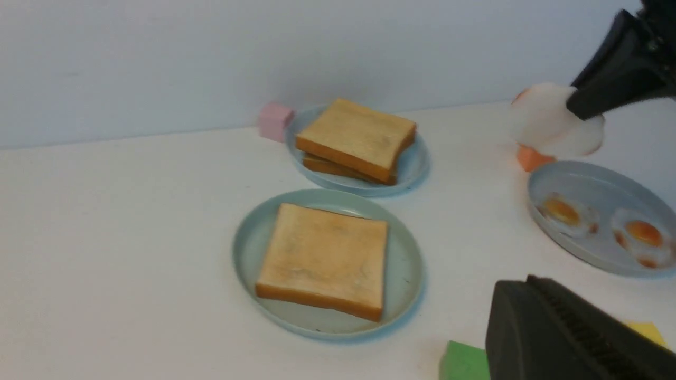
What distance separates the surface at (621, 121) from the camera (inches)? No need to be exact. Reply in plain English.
The surface at (621, 121) appears at a camera distance of 34 in.

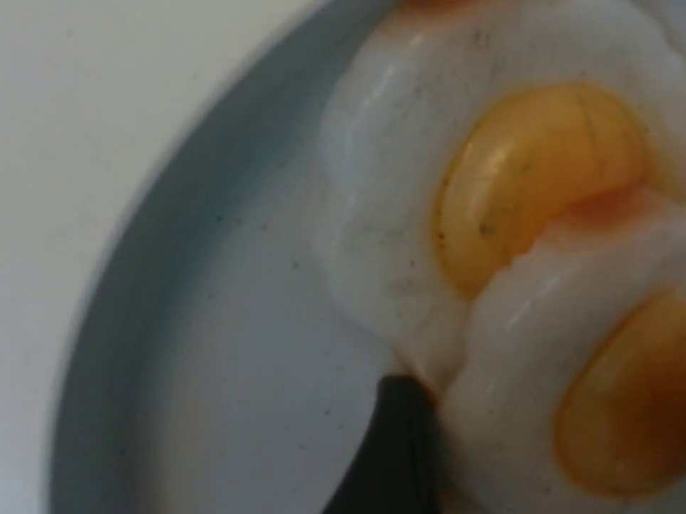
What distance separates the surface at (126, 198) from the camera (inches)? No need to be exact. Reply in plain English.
The surface at (126, 198) appears at a camera distance of 4 in.

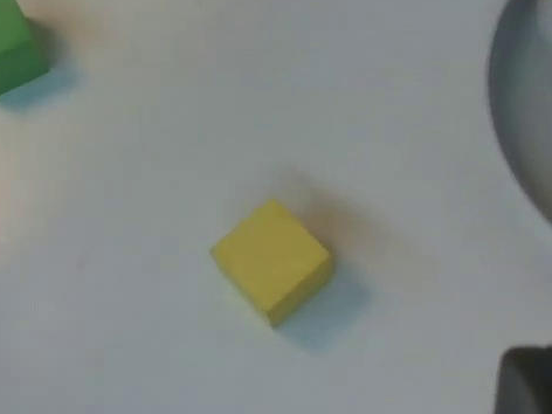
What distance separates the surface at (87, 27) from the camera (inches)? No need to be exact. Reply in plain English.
The surface at (87, 27) appears at a camera distance of 20 in.

